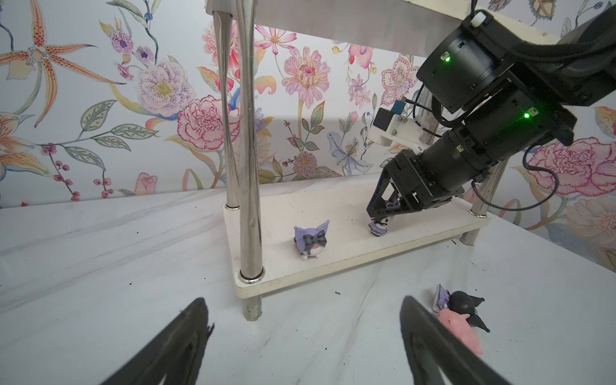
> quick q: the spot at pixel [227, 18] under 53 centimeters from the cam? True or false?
True.
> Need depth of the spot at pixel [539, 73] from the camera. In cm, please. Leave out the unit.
18.3
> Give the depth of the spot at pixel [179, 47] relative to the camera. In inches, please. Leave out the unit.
19.4
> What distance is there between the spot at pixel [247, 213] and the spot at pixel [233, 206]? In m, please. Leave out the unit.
0.178
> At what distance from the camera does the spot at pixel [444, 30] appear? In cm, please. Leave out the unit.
27.5
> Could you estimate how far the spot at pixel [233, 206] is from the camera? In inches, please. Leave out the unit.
15.0
